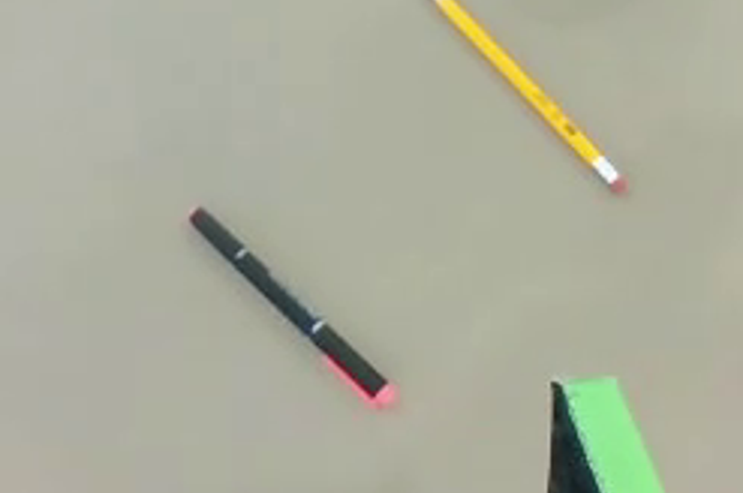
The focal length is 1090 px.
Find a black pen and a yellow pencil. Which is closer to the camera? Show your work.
Black pen: pixel (329, 341), depth ≈ 50.8 cm
Yellow pencil: pixel (461, 19), depth ≈ 56.6 cm
Depths: 50.8 < 56.6
Answer: black pen
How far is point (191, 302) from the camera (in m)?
0.53
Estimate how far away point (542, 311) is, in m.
0.51
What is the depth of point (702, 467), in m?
0.47
